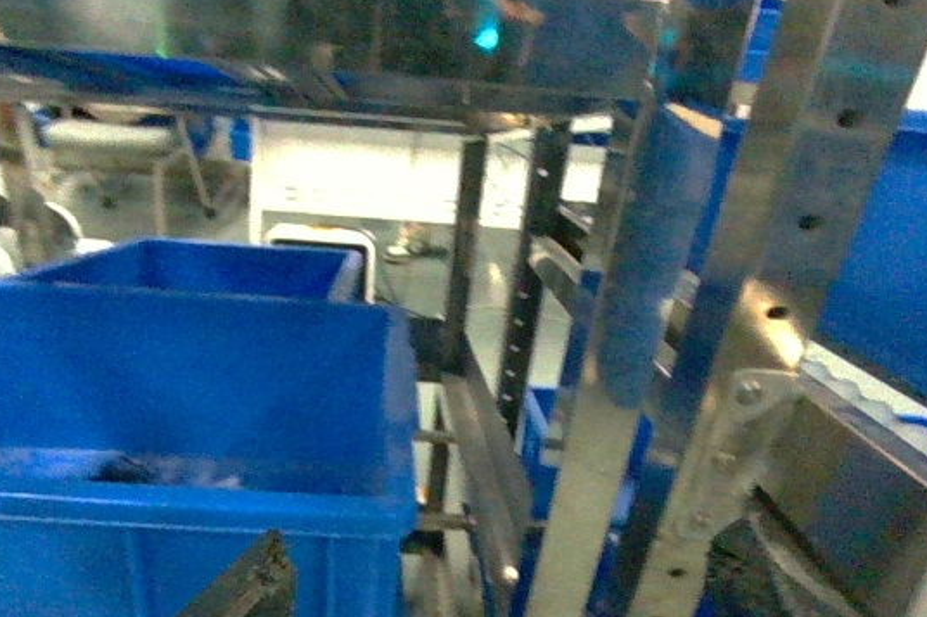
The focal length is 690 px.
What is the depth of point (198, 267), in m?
1.085
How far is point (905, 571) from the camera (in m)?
0.301
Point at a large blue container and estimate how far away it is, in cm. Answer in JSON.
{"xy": [156, 261], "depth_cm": 107.9}
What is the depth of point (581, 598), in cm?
42.7
